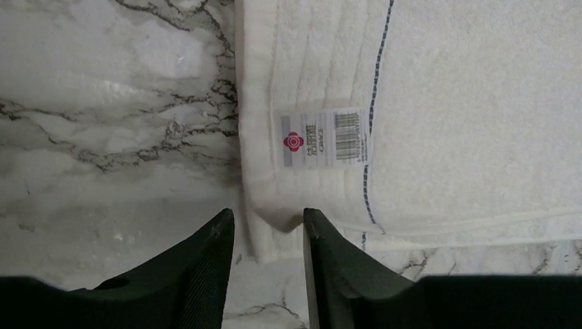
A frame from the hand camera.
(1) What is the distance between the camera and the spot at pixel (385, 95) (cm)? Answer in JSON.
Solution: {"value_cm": 19.9}
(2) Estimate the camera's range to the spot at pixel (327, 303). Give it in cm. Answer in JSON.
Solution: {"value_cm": 8.3}
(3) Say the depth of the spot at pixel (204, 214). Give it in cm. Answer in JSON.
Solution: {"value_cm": 18.4}
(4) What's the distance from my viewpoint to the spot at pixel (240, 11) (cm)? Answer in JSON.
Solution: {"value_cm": 15.8}
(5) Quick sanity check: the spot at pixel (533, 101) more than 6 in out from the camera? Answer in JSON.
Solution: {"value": true}
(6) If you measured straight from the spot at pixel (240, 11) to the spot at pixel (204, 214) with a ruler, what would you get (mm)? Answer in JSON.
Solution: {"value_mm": 100}
